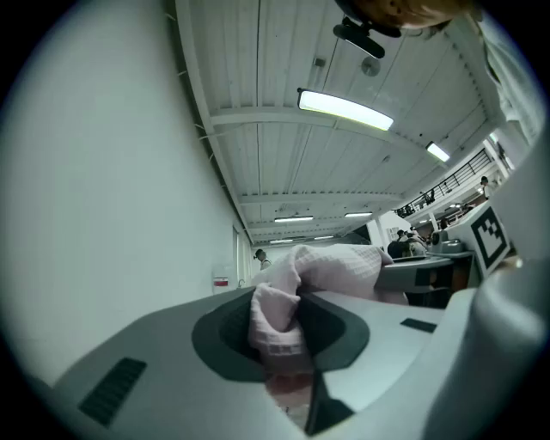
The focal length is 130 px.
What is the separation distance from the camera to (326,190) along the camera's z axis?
10.433 ft

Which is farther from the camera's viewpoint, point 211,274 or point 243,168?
point 243,168

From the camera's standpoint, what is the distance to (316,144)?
6.129ft

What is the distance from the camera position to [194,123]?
1.152m

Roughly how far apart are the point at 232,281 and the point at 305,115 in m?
2.215

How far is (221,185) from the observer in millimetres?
2313

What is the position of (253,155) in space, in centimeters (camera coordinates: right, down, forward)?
(-36.5, -107.4, 197.0)

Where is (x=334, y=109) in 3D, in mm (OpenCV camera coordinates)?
(608, -1144, 1021)

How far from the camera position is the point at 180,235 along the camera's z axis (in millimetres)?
975

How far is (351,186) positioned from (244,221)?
10.780ft

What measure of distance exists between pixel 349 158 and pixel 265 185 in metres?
1.787

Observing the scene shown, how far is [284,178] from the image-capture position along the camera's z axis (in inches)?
103.21

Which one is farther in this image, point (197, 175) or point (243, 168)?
point (243, 168)

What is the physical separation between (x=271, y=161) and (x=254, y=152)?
351 millimetres

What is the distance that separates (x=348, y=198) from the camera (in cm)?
352.1

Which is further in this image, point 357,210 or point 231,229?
point 357,210

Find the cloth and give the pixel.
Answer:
(279,318)

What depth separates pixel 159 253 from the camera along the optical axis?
68.1 cm
